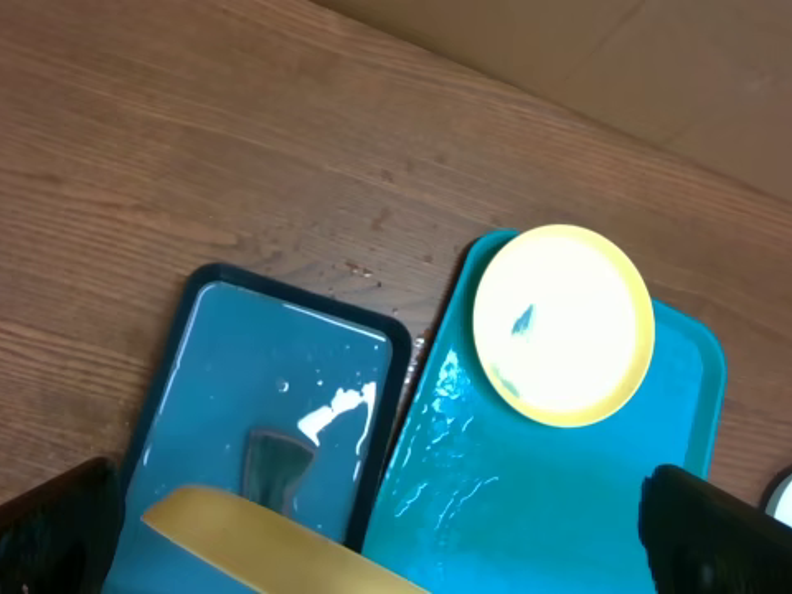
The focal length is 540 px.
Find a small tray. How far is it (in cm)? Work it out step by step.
Location: (268, 396)
Endpoints: (135, 420), (375, 486)
Span in the image = sqrt((375 - 135)^2 + (486 - 420)^2) = 249 px
Actual span: about 19.8 cm
Depth = focal length * actual span / span in the image = 540 * 19.8 / 249 = 42.9 cm
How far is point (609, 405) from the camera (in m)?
0.50
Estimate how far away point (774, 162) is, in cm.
58.1
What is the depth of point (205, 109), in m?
0.48
